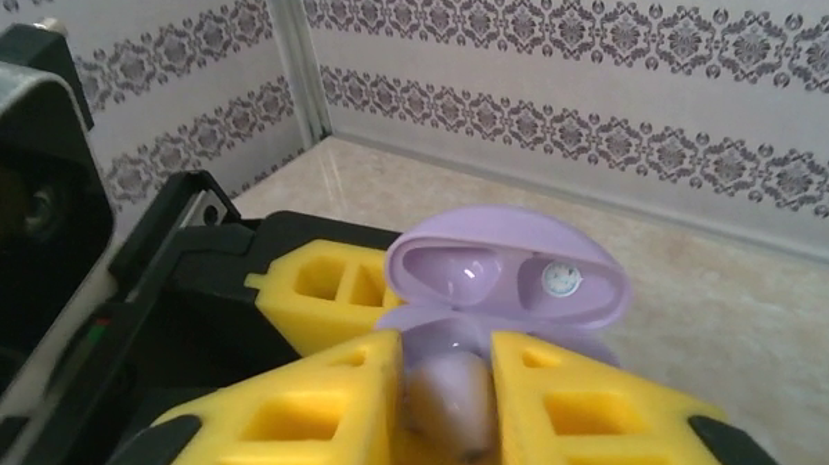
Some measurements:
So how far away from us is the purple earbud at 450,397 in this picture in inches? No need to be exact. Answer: Approx. 3 inches
